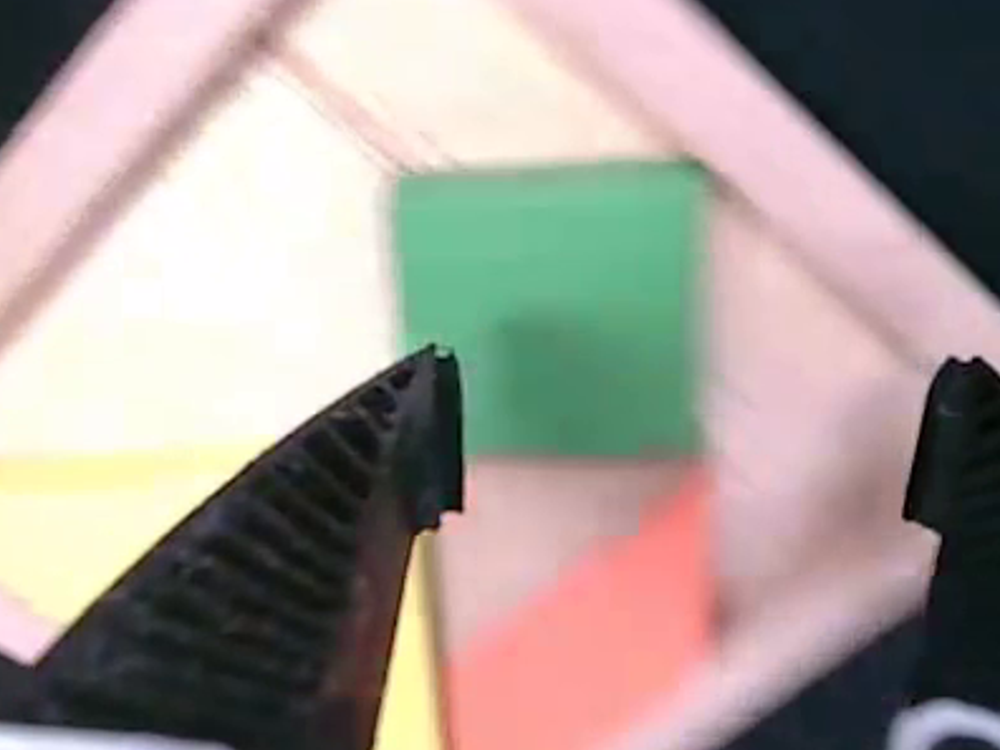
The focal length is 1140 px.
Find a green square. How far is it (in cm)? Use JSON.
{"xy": [551, 309], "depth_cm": 13.7}
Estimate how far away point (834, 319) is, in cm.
14.2
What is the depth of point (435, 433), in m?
0.12
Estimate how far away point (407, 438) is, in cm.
11.2
